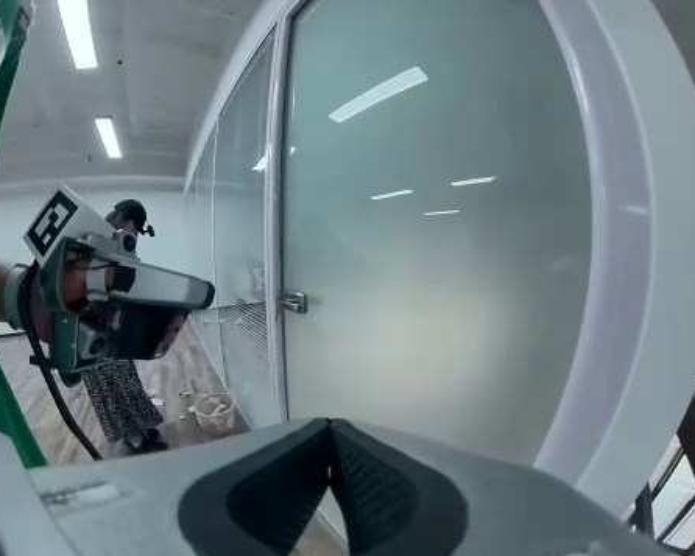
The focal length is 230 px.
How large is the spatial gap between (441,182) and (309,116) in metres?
0.550

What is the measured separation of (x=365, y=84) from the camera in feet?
1.675

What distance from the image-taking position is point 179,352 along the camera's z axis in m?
2.411

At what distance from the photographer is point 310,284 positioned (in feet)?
2.412

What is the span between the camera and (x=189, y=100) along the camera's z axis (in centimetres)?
255.0

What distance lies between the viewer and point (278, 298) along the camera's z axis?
87.6 centimetres

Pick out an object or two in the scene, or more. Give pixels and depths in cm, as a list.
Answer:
- handle (293,304): 80.0 cm
- door (438,274): 41.6 cm

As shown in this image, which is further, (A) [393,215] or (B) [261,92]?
(B) [261,92]

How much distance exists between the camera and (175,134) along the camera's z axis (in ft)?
10.779

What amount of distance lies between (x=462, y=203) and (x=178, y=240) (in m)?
4.880

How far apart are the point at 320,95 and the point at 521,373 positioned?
0.868m

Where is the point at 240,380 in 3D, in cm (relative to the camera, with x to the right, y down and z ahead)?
(-71.1, 68.3, 138.3)

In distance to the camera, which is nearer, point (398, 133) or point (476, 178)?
point (476, 178)

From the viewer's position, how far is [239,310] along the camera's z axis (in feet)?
4.107

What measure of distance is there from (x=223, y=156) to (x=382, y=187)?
4.697ft

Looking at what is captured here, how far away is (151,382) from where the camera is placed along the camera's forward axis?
1679 mm

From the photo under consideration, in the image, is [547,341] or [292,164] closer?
[547,341]

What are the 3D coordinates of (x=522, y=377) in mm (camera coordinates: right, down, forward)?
(275, 149, 301)
